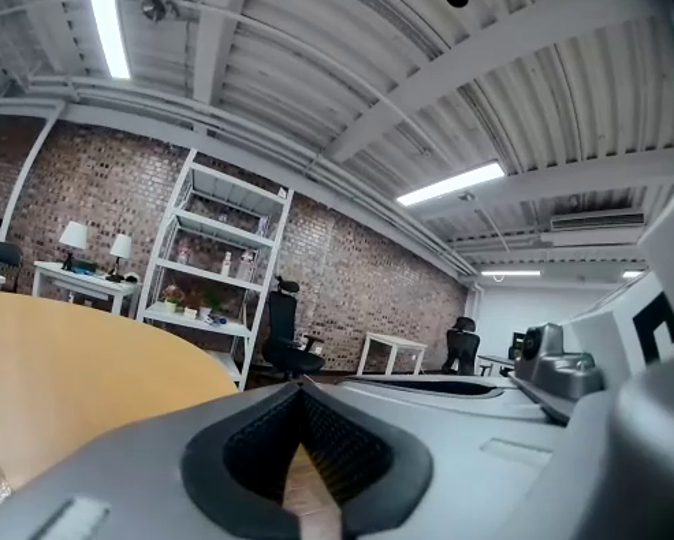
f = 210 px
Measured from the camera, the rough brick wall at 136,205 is 1.5 m away.
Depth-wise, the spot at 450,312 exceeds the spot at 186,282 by 3.2 m.
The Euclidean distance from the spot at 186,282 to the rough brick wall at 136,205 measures 1.0 m.
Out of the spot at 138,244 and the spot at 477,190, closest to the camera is the spot at 138,244.
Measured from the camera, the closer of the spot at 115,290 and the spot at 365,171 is the spot at 115,290.
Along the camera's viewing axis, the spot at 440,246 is 4.1 m out.
